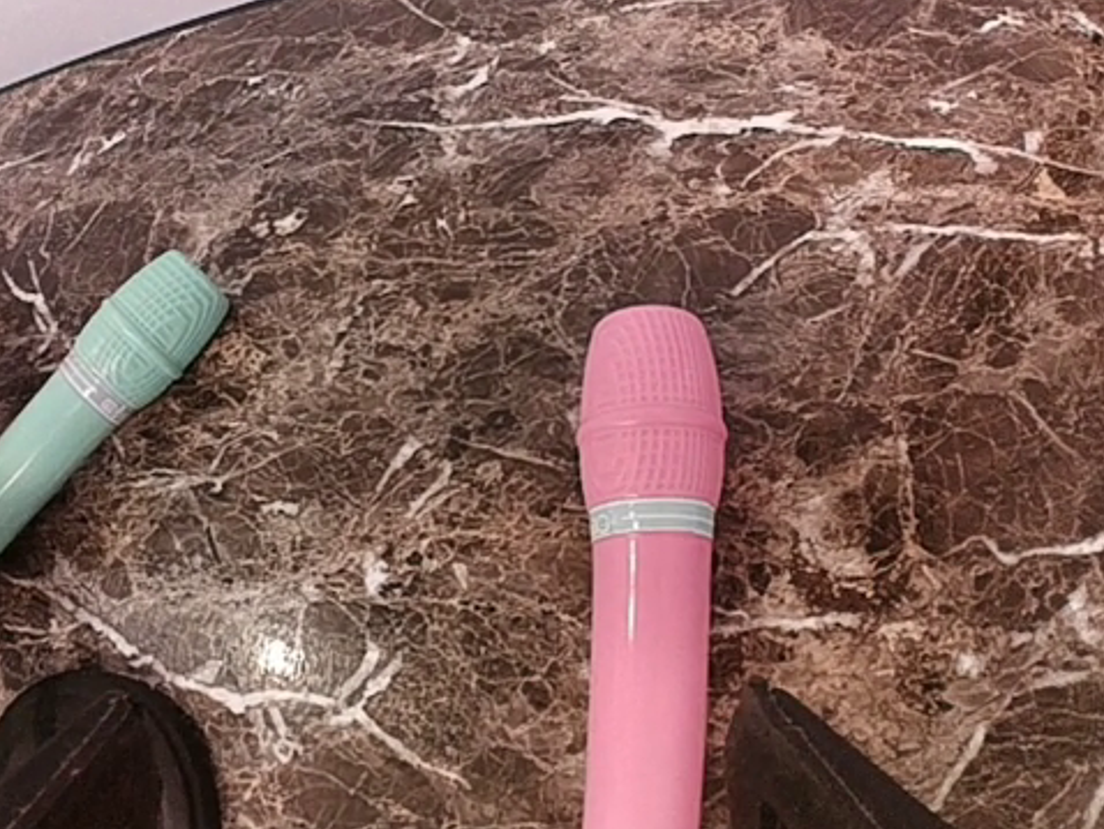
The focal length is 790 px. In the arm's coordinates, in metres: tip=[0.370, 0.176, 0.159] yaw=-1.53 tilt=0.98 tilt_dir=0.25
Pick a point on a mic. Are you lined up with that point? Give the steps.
Mic: at (654, 432)
Where the gripper would land if lowered straight down: (576, 737)
Error right in the image ~ 0.029 m
Error up in the image ~ 0.080 m
Image right, in the arm's axes = (cos(yaw), sin(yaw)) = (cos(-1.53), sin(-1.53)) = (0.041, -0.999)
Image up, in the arm's axes = (-sin(yaw), cos(yaw)) = (0.999, 0.041)
Move = error right * image right + error up * image up = 0.029 * (0.041, -0.999) + 0.080 * (0.999, 0.041) = (0.081, -0.026) m
Target = tip + move = (0.370, 0.176) + (0.081, -0.026) = (0.451, 0.150) m
Distance to move = sqrt(0.081**2 + (-0.026)**2) = 0.085 m
Lined up (within 0.02 m)? 0.085 >= 0.02, so no
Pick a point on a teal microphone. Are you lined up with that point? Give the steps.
Teal microphone: at (146, 333)
Where the gripper would land if lowered straight down: (576, 737)
Error right in the image ~ -0.155 m
Error up in the image ~ 0.145 m
Image right, in the arm's axes = (cos(yaw), sin(yaw)) = (cos(-1.53), sin(-1.53)) = (0.041, -0.999)
Image up, in the arm's axes = (-sin(yaw), cos(yaw)) = (0.999, 0.041)
Move = error right * image right + error up * image up = -0.155 * (0.041, -0.999) + 0.145 * (0.999, 0.041) = (0.138, 0.161) m
Target = tip + move = (0.370, 0.176) + (0.138, 0.161) = (0.508, 0.337) m
Distance to move = sqrt(0.138**2 + 0.161**2) = 0.212 m
Lined up (within 0.02 m)? 0.212 >= 0.02, so no
